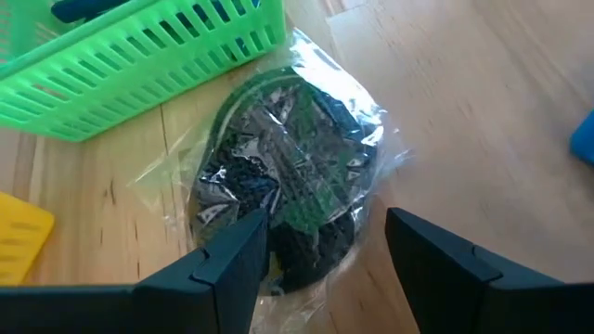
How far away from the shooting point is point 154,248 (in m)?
0.126

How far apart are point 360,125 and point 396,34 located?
2.00 inches

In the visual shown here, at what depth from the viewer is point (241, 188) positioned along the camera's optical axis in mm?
122

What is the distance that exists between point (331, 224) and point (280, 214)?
0.78 inches

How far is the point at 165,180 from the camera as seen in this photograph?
13.7 centimetres

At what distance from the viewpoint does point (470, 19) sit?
0.130 meters

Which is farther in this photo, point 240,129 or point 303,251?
point 240,129

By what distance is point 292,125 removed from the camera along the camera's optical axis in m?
0.125

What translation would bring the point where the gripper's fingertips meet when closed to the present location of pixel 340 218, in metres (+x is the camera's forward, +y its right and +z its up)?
(0.001, 0.003, 0.000)

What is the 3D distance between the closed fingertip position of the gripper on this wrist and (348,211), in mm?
7

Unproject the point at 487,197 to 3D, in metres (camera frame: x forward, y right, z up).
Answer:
(0.103, 0.064, -0.011)

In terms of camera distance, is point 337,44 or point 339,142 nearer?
point 339,142

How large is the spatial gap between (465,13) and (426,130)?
61mm

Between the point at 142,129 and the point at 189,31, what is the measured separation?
0.059 meters

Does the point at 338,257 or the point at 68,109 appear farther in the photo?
the point at 68,109

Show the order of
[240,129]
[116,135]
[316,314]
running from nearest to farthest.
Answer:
[316,314], [240,129], [116,135]

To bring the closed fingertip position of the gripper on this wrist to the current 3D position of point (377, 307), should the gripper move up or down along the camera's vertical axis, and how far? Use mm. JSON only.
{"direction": "down", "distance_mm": 28}

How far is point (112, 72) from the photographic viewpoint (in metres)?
0.124

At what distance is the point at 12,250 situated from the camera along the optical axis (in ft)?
0.420

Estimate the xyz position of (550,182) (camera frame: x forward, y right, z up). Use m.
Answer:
(0.101, 0.084, -0.005)

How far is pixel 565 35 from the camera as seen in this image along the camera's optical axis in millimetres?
118

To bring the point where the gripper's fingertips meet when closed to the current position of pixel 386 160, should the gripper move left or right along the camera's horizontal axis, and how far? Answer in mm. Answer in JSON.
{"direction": "right", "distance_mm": 22}

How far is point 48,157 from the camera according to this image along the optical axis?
15.9cm

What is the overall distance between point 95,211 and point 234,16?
10.9 cm

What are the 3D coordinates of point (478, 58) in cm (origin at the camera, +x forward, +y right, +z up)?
(12.3, 7.2, 4.4)

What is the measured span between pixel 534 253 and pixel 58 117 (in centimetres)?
19.4

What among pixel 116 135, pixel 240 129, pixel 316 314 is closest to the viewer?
pixel 316 314
